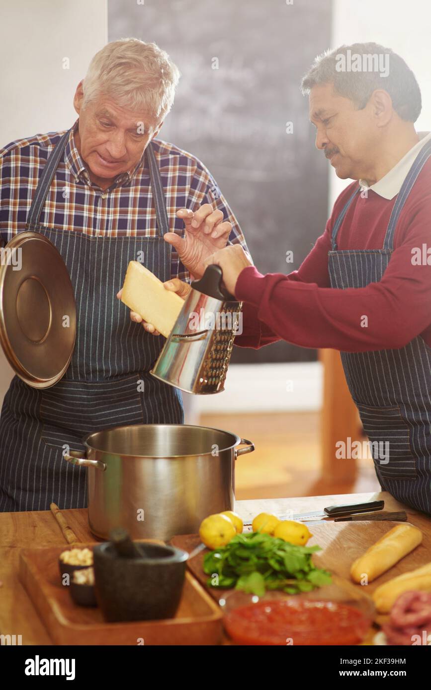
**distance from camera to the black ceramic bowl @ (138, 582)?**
6ft

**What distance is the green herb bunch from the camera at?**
6ft

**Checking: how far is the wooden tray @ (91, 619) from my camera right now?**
6ft

